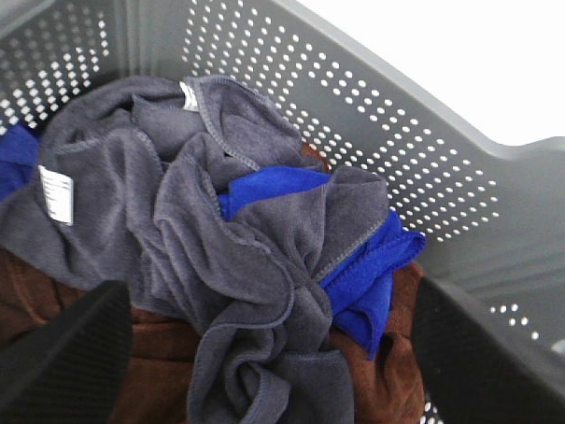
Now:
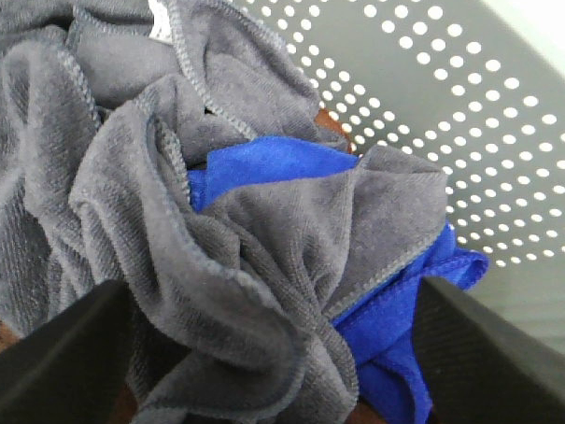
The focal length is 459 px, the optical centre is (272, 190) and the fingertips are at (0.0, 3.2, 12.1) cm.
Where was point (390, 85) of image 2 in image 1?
[345, 125]
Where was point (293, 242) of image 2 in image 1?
[288, 234]
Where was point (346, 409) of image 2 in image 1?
[325, 326]
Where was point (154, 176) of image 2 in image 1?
[204, 201]
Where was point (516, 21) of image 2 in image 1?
[407, 86]
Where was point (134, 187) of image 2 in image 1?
[189, 208]
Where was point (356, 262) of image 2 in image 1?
[330, 244]
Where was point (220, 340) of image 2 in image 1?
[248, 289]
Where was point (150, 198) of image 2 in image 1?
[202, 213]
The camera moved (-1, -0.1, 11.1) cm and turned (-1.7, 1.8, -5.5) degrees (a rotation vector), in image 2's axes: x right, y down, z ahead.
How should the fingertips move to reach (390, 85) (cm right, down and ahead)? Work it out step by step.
Same point in image 1: (345, 125)
Lens distortion: small
With the camera's turn undone = (345, 125) rotated by (1.7, -1.8, 5.5) degrees = (337, 118)
Shift in x = 337 - 390 = -53 px
Pixels from centre = 337 - 272 = 65 px
Depth = (focal length × move right - pixels from centre × move ahead) / shift = (459 × (-1) - 65 × 11.1) / (-53) = (-459 - 721.5) / (-53) = -1180.5 / (-53) = 22.3 cm
Right of the camera = (x - centre x) × depth / focal length = (390 - 272) × 22.3 / 459 = 5.7 cm
Down from the camera = (y - centre y) × depth / focal length = (85 - 190) × 22.3 / 459 = -5.1 cm
From the fingertips = (right, down, depth) - fingertips = (5.7, -5.1, 22.3) - (0.0, 3.2, 12.1) = (5.7, -8.3, 10.2) cm
Would closing now pinch that exact spot? no
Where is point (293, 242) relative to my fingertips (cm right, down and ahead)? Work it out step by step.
Same point in image 1: (288, 234)
Lens distortion: small
With the camera's turn undone = (288, 234) rotated by (1.7, -1.8, 5.5) degrees = (270, 221)
Shift in x = 270 - 293 = -23 px
Pixels from centre = 270 - 272 = -2 px
Depth = (focal length × move right - pixels from centre × move ahead) / shift = (459 × (-1) - (-2) × 11.1) / (-23) = (-459 - (-22.2)) / (-23) = -436.8 / (-23) = 19.0 cm
Right of the camera = (x - centre x) × depth / focal length = (293 - 272) × 19.0 / 459 = 0.9 cm
Down from the camera = (y - centre y) × depth / focal length = (242 - 190) × 19.0 / 459 = 2.2 cm
From the fingertips = (right, down, depth) - fingertips = (0.9, 2.2, 19.0) - (0.0, 3.2, 12.1) = (0.9, -1.0, 6.9) cm
Would closing now pinch that exact spot? no
